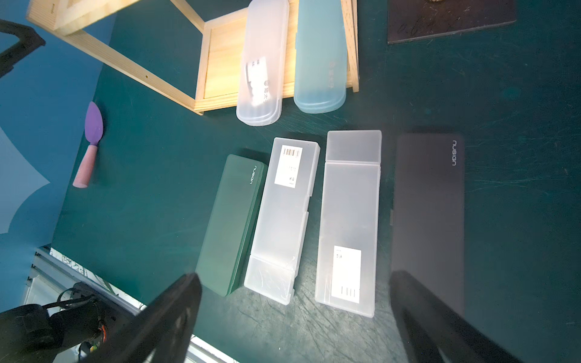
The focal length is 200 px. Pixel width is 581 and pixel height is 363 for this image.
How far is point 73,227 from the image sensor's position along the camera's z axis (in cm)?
50.6

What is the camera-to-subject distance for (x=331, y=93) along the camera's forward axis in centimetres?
28.1

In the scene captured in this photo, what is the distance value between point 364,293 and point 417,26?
348 mm

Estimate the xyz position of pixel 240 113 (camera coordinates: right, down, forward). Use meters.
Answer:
(-0.080, -0.094, 0.334)

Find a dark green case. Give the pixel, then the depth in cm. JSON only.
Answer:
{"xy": [233, 219], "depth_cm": 32.4}

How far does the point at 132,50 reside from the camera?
542mm

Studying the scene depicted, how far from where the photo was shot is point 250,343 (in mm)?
303

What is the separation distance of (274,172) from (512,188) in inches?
11.25

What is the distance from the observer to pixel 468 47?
266 mm

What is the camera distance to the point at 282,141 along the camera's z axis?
31.5 centimetres

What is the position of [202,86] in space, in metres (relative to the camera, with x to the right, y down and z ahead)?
(-0.171, -0.161, 0.399)

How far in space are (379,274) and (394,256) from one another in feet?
0.113

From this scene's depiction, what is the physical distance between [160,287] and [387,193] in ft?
1.388

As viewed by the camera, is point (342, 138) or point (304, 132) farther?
point (304, 132)

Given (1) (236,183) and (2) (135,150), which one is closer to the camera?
(1) (236,183)

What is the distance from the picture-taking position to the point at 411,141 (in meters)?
0.252

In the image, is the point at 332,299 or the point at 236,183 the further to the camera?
the point at 236,183

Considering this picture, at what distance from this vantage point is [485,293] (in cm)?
22.1
